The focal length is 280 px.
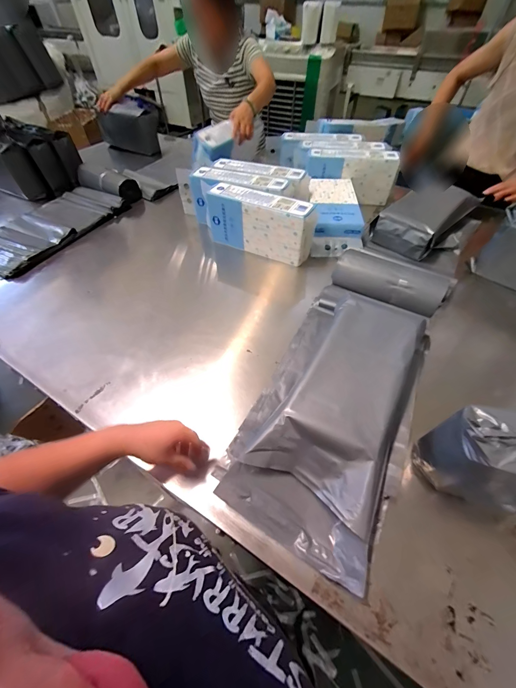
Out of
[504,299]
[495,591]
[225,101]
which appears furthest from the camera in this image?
[225,101]

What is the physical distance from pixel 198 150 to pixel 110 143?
28.29 inches

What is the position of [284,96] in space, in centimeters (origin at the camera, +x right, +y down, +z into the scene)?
(18.4, -169.8, 191.6)

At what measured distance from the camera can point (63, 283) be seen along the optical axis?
2.739 ft

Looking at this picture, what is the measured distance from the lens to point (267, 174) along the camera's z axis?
0.927 meters

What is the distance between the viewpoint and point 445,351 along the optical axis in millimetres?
889

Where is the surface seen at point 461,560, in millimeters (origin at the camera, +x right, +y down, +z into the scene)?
(311, 331, 427)

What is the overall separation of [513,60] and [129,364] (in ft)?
5.099

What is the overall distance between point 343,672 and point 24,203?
2.075 meters

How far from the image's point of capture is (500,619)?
1.272ft

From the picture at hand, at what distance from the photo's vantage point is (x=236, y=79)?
1.374m

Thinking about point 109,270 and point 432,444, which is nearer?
point 432,444

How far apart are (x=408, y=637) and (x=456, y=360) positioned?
28.26 inches

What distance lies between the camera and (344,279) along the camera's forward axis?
2.547 feet

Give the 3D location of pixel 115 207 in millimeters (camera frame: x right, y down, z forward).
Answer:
(-531, -507, 1039)

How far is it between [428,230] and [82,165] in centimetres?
130.3

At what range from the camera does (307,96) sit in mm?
1938

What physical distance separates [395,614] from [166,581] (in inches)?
14.99

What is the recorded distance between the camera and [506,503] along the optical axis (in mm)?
383

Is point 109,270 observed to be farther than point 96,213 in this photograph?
No

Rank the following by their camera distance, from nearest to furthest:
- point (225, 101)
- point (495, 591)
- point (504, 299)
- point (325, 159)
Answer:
point (495, 591) < point (504, 299) < point (325, 159) < point (225, 101)

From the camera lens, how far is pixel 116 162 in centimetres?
147.2

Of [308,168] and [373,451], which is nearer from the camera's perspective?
[373,451]
